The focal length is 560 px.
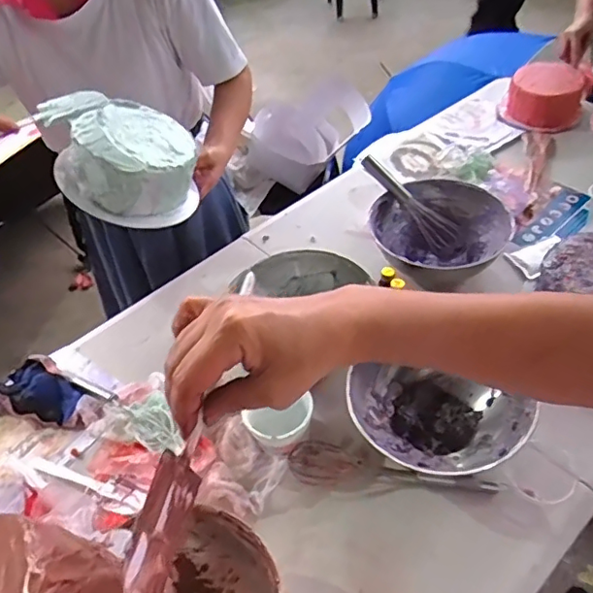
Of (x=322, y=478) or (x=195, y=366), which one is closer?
(x=195, y=366)

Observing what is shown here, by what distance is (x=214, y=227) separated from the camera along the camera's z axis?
1293 mm

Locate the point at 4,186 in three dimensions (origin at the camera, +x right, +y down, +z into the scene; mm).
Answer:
(-1202, -453, 2349)

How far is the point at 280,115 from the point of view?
1.95 m

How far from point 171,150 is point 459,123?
2.849 ft

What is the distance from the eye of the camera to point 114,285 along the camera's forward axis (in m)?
1.41

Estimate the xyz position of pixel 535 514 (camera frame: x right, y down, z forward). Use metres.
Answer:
(0.303, 0.277, 0.698)

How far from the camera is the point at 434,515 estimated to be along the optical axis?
0.72m

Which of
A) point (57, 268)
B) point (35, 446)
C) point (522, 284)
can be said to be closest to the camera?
point (35, 446)

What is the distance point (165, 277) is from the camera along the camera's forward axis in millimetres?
1292

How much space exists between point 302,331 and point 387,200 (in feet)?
2.44

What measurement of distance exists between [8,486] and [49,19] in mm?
725

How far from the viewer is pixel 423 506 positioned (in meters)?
0.73

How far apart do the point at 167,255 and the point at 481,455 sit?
80.9 cm

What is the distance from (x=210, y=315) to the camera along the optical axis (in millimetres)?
354

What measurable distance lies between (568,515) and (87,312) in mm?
1989

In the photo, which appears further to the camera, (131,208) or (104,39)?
(104,39)

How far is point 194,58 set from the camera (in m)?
1.02

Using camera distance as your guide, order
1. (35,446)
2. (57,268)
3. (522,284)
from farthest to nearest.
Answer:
(57,268), (522,284), (35,446)

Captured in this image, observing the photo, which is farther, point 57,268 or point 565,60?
point 57,268

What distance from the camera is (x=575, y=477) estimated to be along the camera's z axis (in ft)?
2.44

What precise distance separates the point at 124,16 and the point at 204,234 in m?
0.48

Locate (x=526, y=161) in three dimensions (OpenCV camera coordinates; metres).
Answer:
(0.507, -0.298, 1.205)
